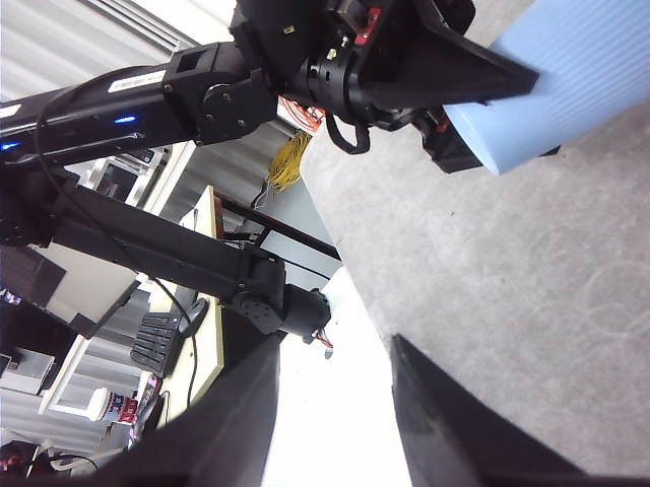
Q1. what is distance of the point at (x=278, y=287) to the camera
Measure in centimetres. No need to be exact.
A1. 54

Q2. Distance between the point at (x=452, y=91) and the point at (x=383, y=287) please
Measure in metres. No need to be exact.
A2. 0.34

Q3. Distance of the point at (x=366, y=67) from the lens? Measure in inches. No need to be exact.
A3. 9

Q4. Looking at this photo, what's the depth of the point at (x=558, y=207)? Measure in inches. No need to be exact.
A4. 15

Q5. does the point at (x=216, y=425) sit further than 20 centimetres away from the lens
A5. No.

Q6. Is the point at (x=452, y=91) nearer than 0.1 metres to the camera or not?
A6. No.

